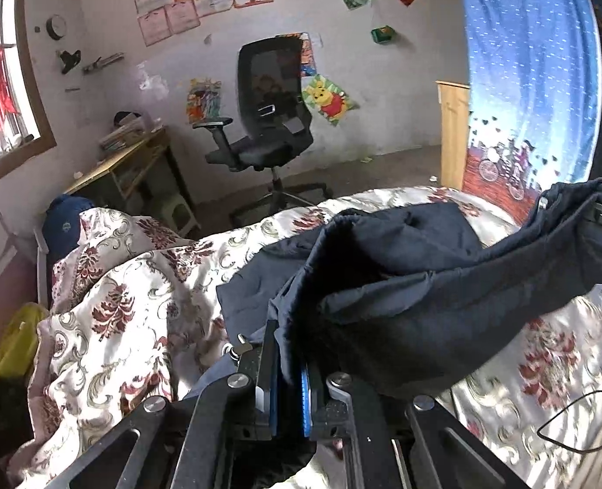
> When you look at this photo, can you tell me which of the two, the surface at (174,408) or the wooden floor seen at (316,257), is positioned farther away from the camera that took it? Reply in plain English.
I don't see any wooden floor in this image.
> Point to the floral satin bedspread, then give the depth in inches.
(125,318), 18.2 in
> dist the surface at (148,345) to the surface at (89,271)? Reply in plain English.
Taking depth into account, the surface at (148,345) and the surface at (89,271) are 14.8 in apart.
